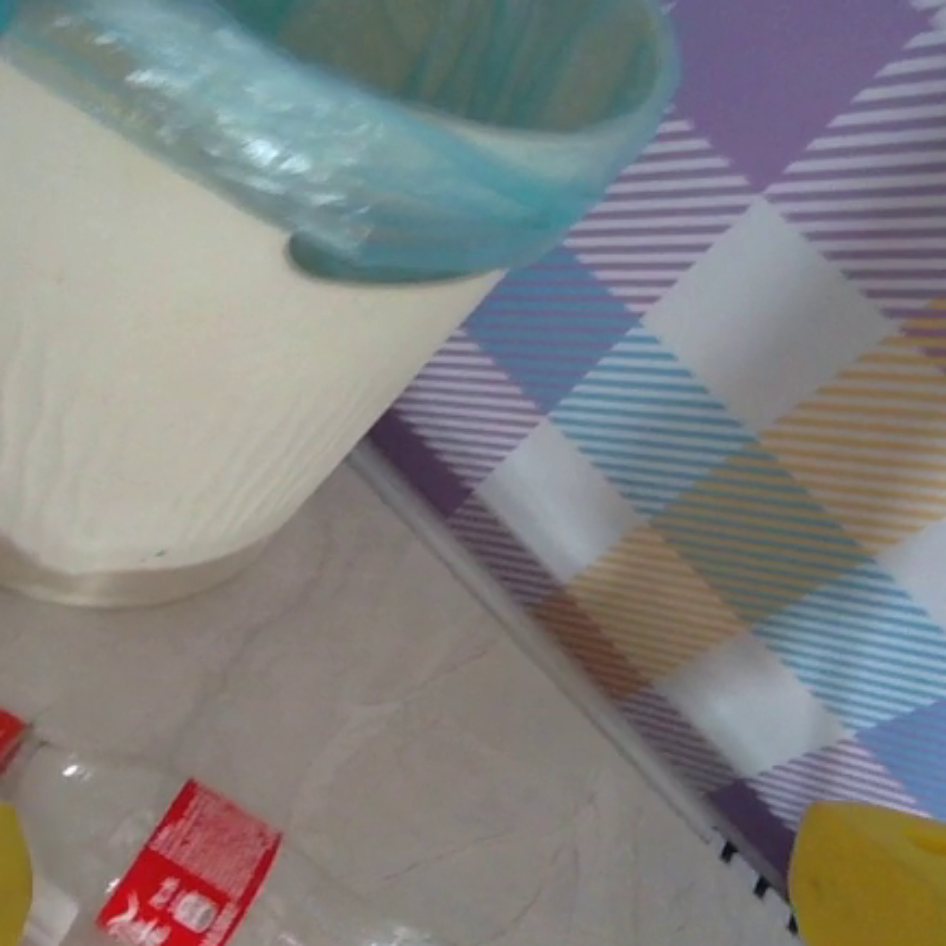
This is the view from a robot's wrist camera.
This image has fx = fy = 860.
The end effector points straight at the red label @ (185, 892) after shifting 80 mm to the left and 185 mm down.
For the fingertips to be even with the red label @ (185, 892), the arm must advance 152 mm.
